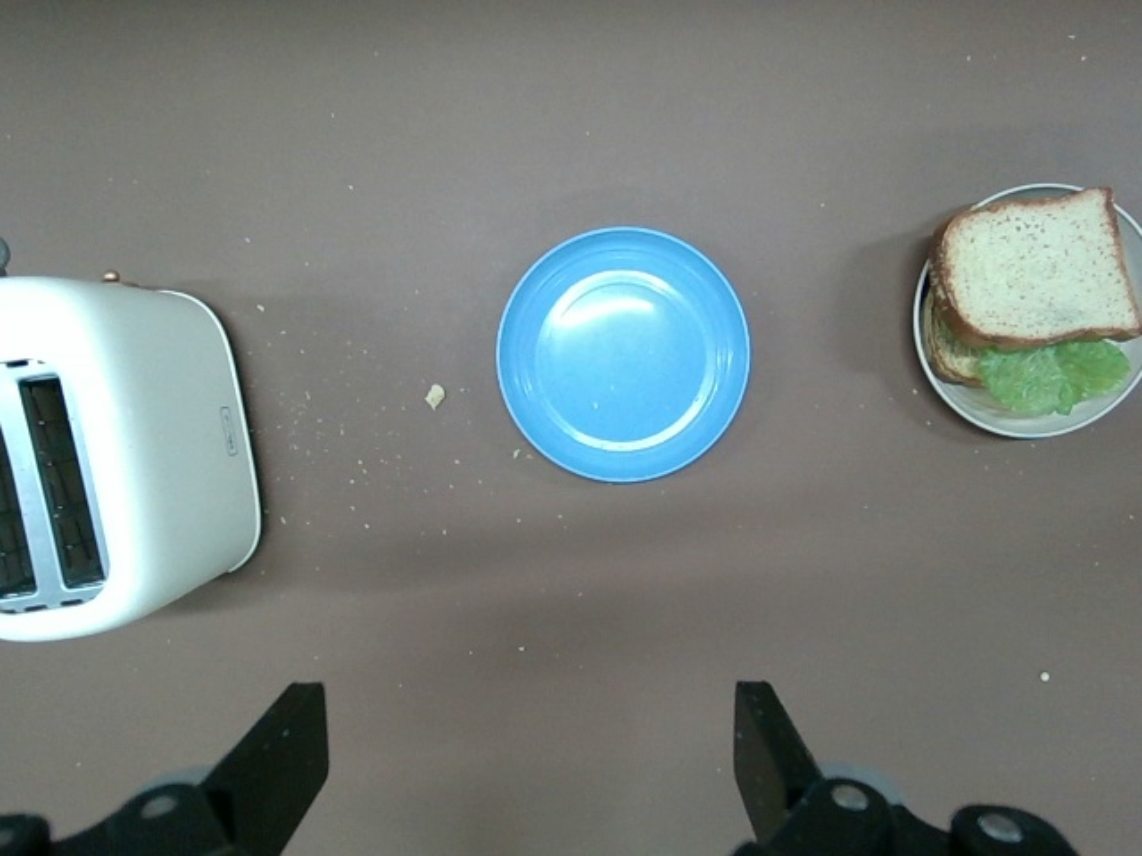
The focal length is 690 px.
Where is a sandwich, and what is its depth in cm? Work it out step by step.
Position in the image: (1028, 307)
Opposite edges: (1014, 201), (1043, 413)
Size in pixels = √((1043 - 1014)² + (413 - 201)²) = 214 px
Actual size ≈ 16.6 cm
Distance = focal length · actual size / size in pixels = 690 · 16.6 / 214 = 53.5 cm
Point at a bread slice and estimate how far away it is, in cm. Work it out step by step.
Position in the image: (1028, 271)
Opposite edges: (1022, 200), (1043, 345)
Size in pixels = √((1043 - 1022)² + (345 - 200)²) = 147 px
Actual size ≈ 11.0 cm
Distance = focal length · actual size / size in pixels = 690 · 11.0 / 147 = 51.6 cm
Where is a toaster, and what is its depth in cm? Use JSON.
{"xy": [129, 482], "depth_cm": 41.4}
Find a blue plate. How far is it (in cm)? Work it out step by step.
Position in the image: (625, 334)
Opposite edges: (533, 444), (712, 264)
Size in pixels = √((712 - 533)² + (444 - 264)²) = 254 px
Actual size ≈ 19.9 cm
Distance = focal length · actual size / size in pixels = 690 · 19.9 / 254 = 54.1 cm
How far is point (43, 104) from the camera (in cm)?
54.1
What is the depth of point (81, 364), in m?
0.403
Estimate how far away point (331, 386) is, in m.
0.566
